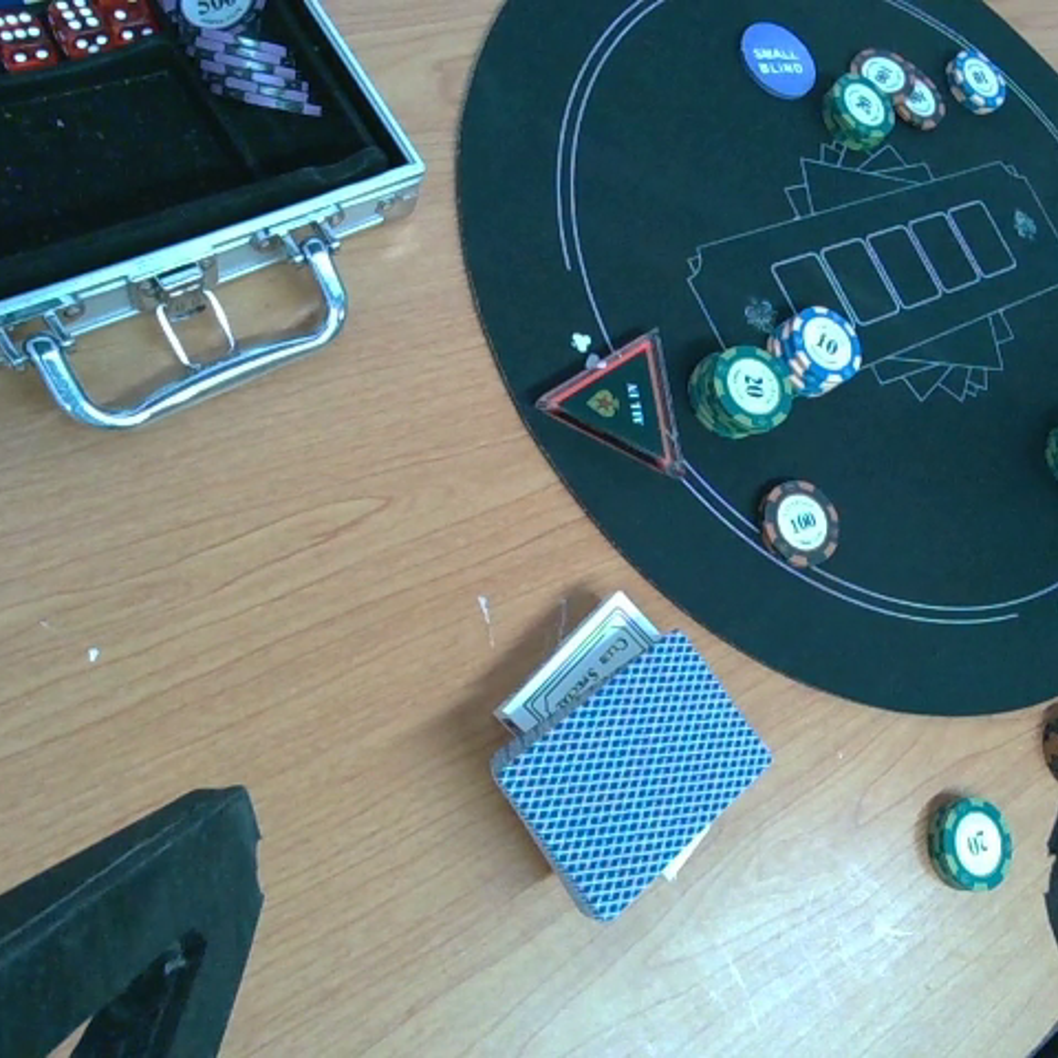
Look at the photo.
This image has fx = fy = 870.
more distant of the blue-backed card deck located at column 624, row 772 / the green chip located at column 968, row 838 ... the green chip
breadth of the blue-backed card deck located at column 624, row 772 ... 8.6 cm
